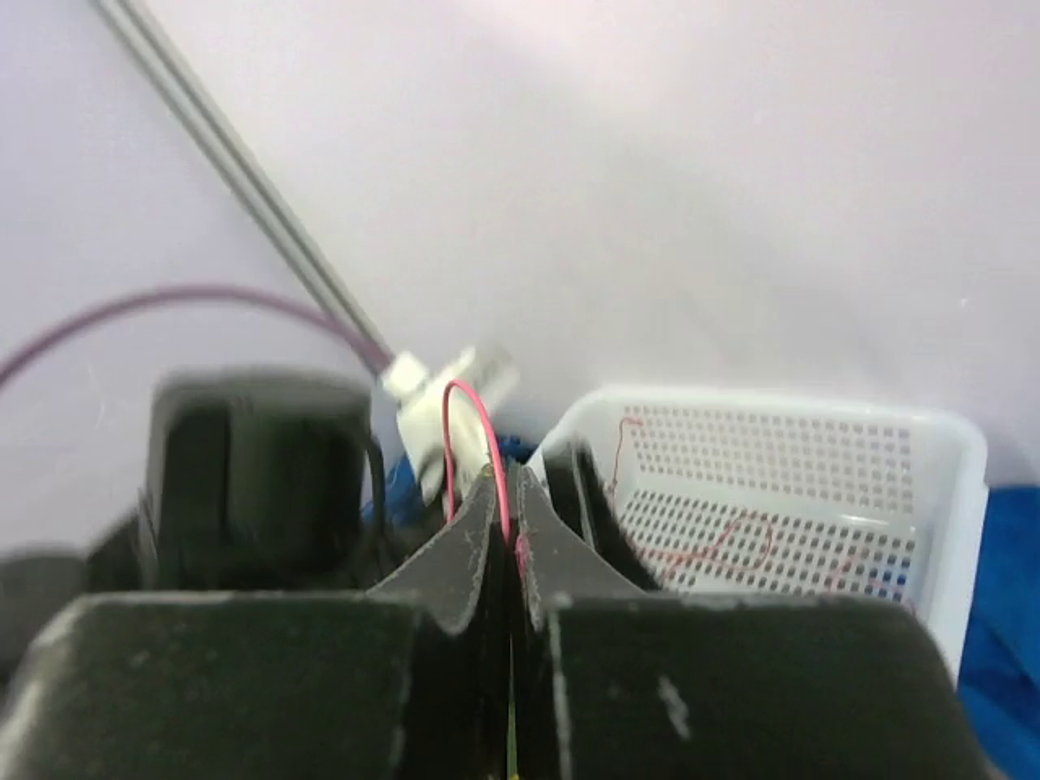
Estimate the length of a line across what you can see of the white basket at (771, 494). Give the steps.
Real size ≈ 34.9 cm
Edges: (559, 424), (976, 553)
Apparent size = √((976 - 559)² + (553 - 424)²) = 436 px
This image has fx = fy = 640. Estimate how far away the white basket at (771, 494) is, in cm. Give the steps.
Depth = focal length × real size / apparent size = 640 × 34.9 / 436 = 51.2 cm
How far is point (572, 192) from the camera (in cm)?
48.8
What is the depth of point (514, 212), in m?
0.532
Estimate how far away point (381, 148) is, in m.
0.555
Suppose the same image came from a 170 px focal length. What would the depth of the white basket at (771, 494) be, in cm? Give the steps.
Depth = focal length × real size / apparent size = 170 × 34.9 / 436 = 13.6 cm
